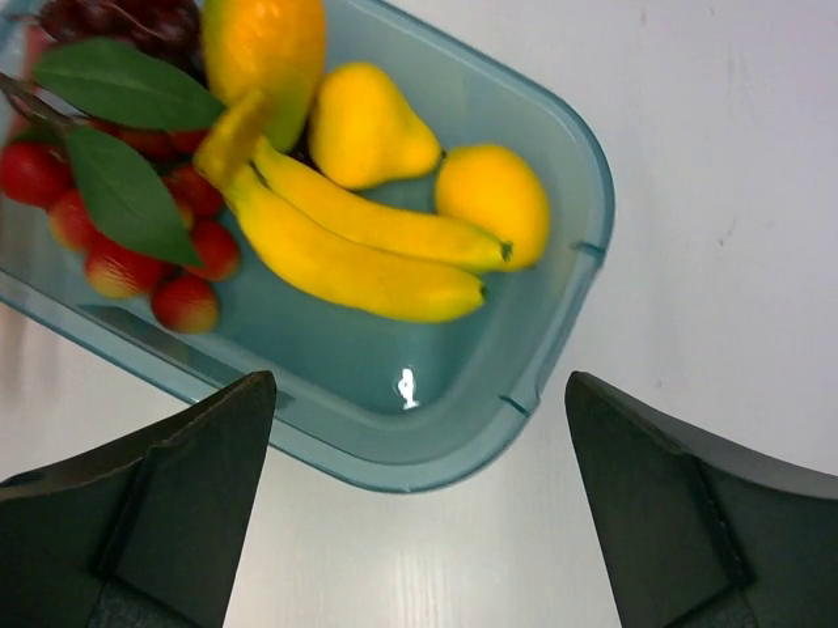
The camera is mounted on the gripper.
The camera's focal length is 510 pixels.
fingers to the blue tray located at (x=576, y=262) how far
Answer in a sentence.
The gap between the jaw tips and the blue tray located at (x=576, y=262) is about 0.179 metres.
